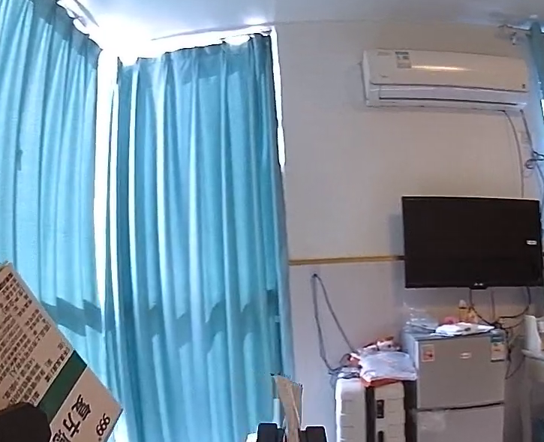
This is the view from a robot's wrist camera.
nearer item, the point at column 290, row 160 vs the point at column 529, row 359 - the point at column 529, row 359
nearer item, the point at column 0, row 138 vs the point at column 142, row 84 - the point at column 0, row 138
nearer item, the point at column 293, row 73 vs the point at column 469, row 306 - the point at column 469, row 306
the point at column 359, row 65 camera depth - 236 centimeters
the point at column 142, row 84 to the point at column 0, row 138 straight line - 120 centimeters
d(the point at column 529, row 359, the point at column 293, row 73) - 186 centimeters
